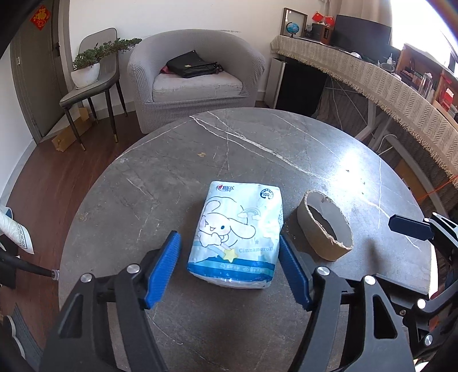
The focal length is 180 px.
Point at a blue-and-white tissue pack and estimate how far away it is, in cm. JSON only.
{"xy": [234, 251], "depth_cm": 10.1}
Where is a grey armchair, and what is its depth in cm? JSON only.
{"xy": [242, 62], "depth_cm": 78.3}
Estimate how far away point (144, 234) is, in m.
0.123
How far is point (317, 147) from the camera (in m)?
0.216
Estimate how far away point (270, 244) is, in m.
0.103
